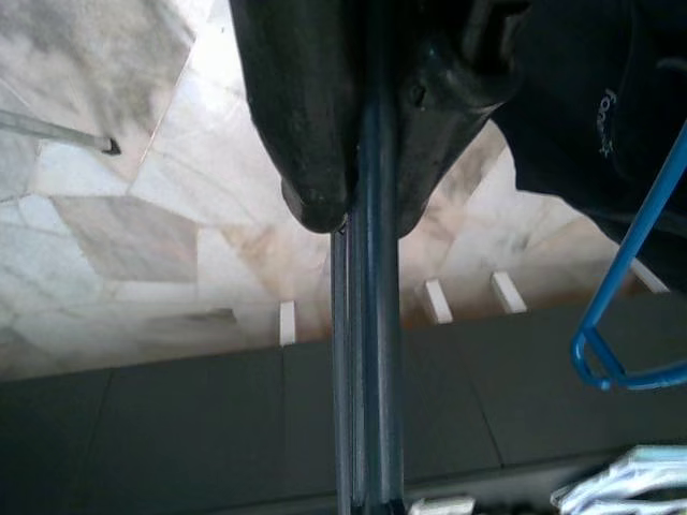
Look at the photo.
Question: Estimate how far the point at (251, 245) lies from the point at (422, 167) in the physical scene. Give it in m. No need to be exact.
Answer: 1.00 meters

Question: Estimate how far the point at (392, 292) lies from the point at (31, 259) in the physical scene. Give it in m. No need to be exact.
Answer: 1.18 meters

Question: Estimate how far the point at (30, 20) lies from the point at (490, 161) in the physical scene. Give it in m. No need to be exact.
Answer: 0.88 meters

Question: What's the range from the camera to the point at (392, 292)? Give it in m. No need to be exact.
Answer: 0.06 meters

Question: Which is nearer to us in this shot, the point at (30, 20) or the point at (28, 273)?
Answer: the point at (30, 20)

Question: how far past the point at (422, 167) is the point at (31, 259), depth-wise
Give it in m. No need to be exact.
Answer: 0.92 meters

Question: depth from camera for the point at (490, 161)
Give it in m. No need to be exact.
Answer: 0.96 meters

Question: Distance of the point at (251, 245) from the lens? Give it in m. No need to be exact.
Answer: 1.04 meters

